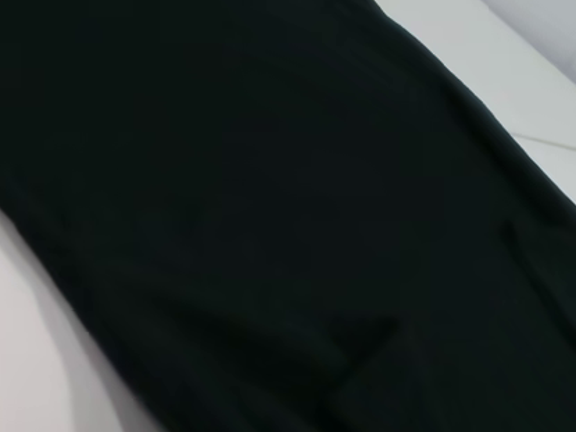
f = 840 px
Operator: Distance of the spot at [7, 106] from the lens?
[A] 36.3 centimeters
[B] 15.0 centimeters
[C] 23.3 centimeters
[D] 9.6 centimeters
Robot: [A] 36.3 centimeters
Operator: Need the closer of the spot at [2, 231] and the spot at [475, 34] to the camera.
[A] the spot at [475, 34]
[B] the spot at [2, 231]
Robot: [B] the spot at [2, 231]
Operator: What's the depth to the spot at [217, 46]?
[A] 24.2 centimeters
[B] 114.9 centimeters
[C] 52.7 centimeters
Robot: [C] 52.7 centimeters
Operator: Which is the more distant of the spot at [555, 346] and the spot at [276, 14]?
[A] the spot at [555, 346]
[B] the spot at [276, 14]
Robot: [B] the spot at [276, 14]
